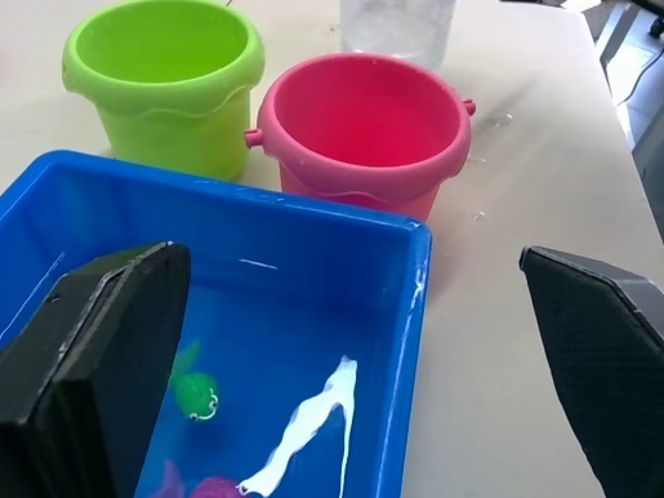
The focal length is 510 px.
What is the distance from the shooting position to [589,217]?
1.156 ft

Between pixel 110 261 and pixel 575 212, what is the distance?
346 mm

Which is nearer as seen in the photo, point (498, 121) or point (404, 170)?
point (404, 170)

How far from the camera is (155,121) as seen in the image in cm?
27.0

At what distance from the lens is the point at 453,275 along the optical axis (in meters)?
0.30

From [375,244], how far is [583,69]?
38.5 cm

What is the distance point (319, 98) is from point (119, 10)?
0.443 feet

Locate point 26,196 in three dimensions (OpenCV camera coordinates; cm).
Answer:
(-13.2, -2.3, 22.0)

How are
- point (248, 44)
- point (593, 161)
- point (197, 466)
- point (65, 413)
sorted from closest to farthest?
point (65, 413) < point (197, 466) < point (248, 44) < point (593, 161)

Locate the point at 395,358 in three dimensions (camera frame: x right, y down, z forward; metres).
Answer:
(0.023, 0.040, 0.187)

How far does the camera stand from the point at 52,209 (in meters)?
0.24

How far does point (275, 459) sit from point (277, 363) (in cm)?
4.5

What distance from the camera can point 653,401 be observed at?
62mm

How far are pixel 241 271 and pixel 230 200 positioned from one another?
0.151 feet

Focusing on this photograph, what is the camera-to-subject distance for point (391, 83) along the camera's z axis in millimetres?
295

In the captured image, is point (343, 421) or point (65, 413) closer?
point (65, 413)

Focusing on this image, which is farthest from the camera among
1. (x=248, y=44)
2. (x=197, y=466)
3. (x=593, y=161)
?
(x=593, y=161)

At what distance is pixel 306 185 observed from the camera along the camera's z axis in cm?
24.1

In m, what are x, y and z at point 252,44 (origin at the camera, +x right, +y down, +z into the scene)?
(-0.046, -0.117, 0.287)

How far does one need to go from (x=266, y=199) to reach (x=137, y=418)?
16.4 centimetres

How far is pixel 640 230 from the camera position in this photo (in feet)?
1.14

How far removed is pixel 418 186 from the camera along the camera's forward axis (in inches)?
9.35

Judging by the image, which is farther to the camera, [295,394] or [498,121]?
[498,121]
